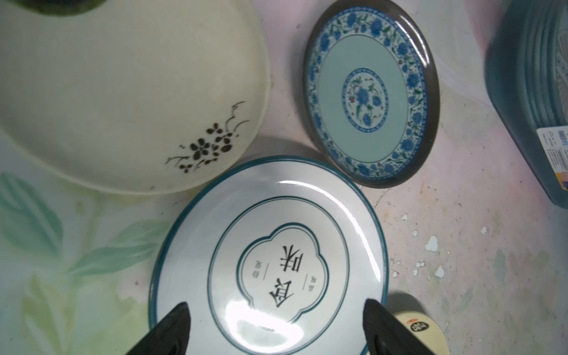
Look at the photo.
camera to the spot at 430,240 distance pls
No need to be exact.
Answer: Approximately 9 in.
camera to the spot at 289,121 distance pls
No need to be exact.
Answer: Approximately 6 in.
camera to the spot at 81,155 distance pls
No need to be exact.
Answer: Approximately 4 in.
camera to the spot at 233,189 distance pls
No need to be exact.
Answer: Approximately 6 in.
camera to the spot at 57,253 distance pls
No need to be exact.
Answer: Approximately 4 in.
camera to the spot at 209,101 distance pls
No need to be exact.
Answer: Approximately 6 in.
